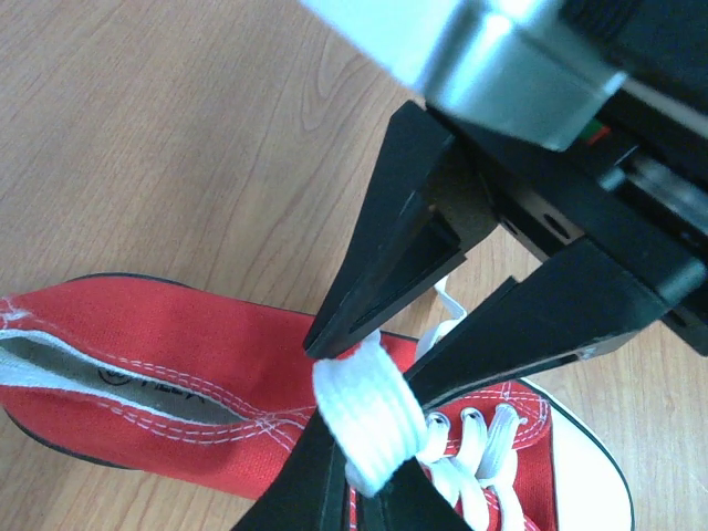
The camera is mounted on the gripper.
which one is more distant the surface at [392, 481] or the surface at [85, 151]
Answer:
the surface at [85, 151]
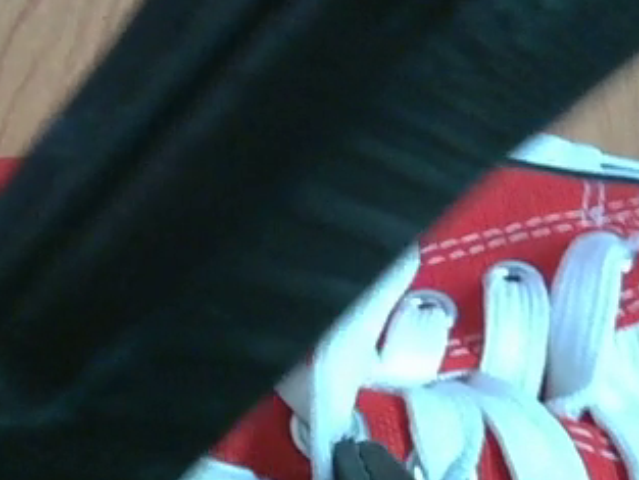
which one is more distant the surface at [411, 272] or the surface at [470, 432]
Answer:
the surface at [411, 272]
